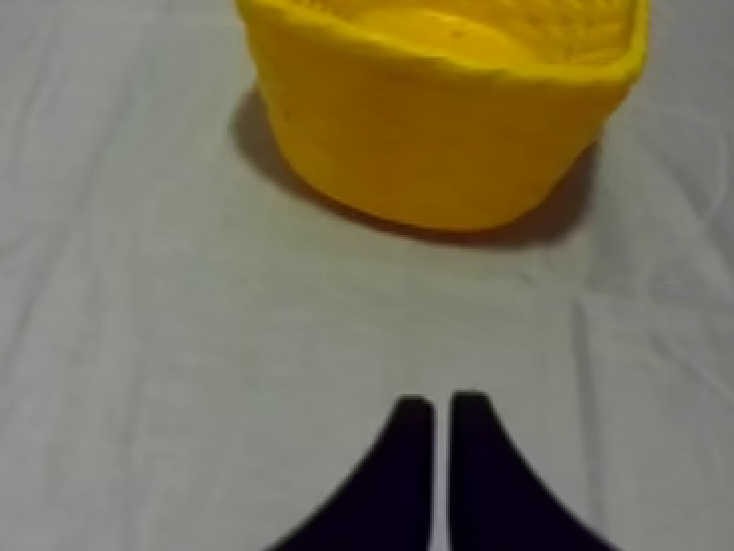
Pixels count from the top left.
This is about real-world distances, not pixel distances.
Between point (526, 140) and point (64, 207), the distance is 8.2 in.
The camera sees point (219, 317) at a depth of 12.2 in.
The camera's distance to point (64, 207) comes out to 13.3 in.
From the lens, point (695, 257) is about 14.2 in away.
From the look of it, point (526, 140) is 11.6 in from the camera.
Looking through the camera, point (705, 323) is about 13.2 in away.
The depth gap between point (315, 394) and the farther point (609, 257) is 2.4 in.
